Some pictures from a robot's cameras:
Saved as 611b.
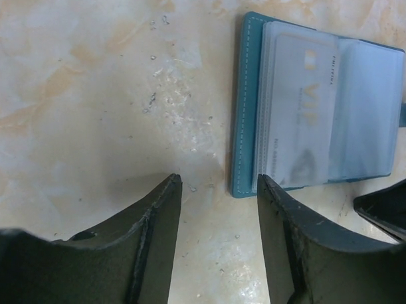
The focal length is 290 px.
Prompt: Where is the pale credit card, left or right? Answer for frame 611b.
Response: right

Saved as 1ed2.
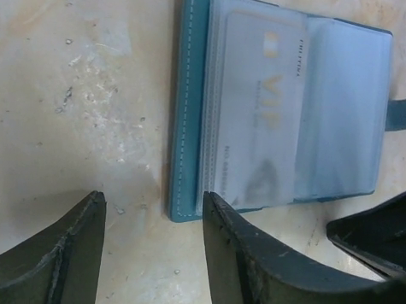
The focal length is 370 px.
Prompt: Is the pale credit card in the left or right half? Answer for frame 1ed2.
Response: right

